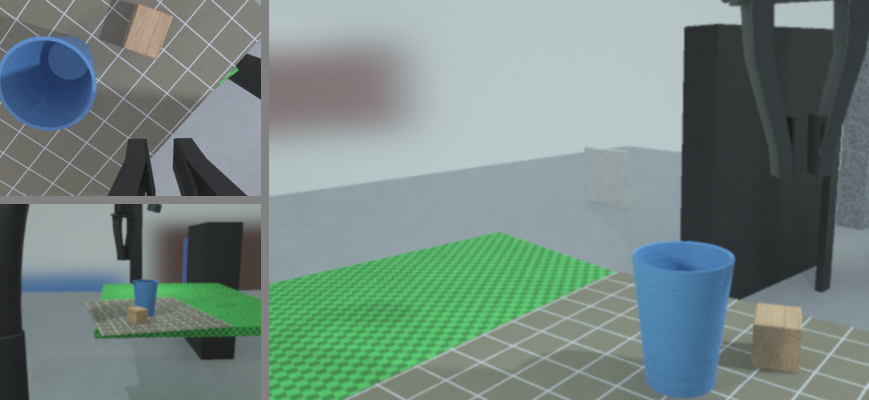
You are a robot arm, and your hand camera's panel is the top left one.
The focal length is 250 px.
The cup at <47, 81> appears at a camera distance of 28.5 cm.
The block at <147, 31> is at a depth of 26.2 cm.
Looking at pixel <66, 174> and pixel <122, 60>, what sits nearer the lens is pixel <122, 60>.
Looking through the camera, pixel <216, 122> is about 106.6 cm away.
The distance from the camera to pixel <69, 104> is 25.3 cm.
In the comparison between pixel <71, 138> and pixel <49, 86>, the closer to the camera is pixel <49, 86>.
Going straight from the block at <147, 31> to the cup at <47, 81> covers 12.5 cm.
The distance between the camera and pixel <56, 43> comes out to 29.7 cm.
